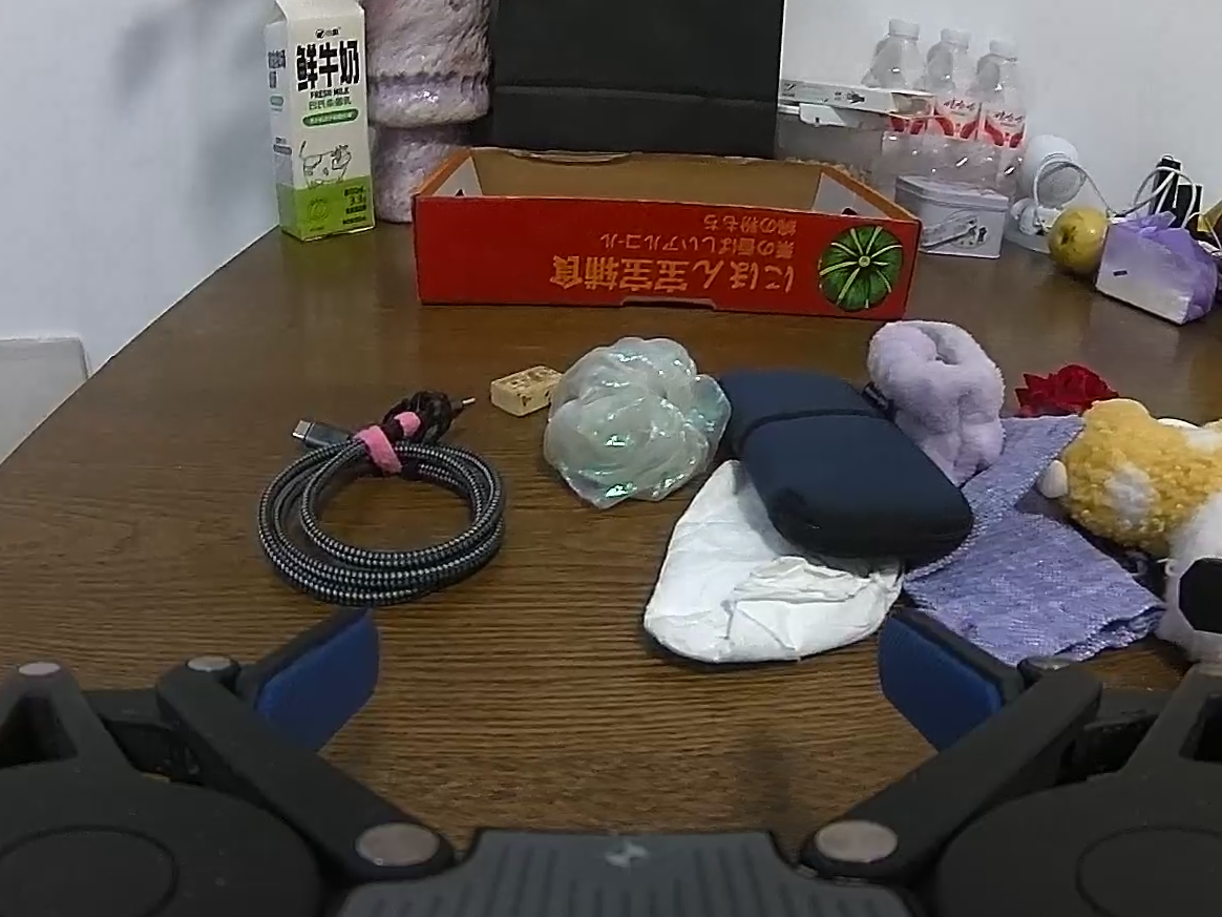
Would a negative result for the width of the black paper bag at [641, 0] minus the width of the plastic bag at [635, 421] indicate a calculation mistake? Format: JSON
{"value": "yes"}
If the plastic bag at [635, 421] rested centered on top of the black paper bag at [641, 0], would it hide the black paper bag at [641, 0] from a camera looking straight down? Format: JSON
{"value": "no"}
